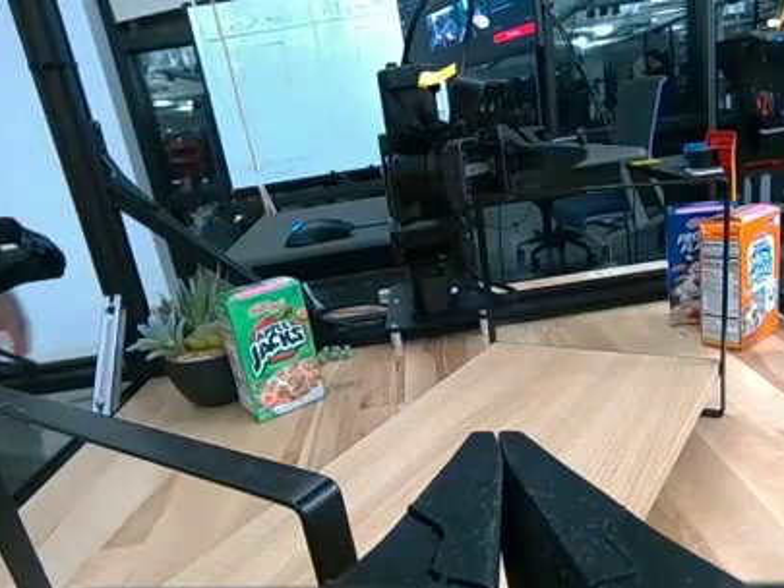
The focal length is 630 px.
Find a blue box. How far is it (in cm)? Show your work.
Pixel: (684, 215)
Edge pixels: (678, 324), (695, 203)
Size in the image = √((695 - 678)² + (324 - 203)²) = 122 px
Actual size ≈ 13.0 cm
Distance from the camera = focal length × actual size / size in the image = 630 × 13.0 / 122 = 67.1 cm
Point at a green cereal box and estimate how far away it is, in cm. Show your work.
Pixel: (270, 347)
Edge pixels: (256, 284), (286, 412)
Size in the image = √((286 - 256)² + (412 - 284)²) = 131 px
Actual size ≈ 12.9 cm
Distance from the camera = focal length × actual size / size in the image = 630 × 12.9 / 131 = 62.0 cm
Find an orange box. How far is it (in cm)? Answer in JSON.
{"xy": [755, 219], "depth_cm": 56.1}
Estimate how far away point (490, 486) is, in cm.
8.1
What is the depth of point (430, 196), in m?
0.663
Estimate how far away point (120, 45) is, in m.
3.337
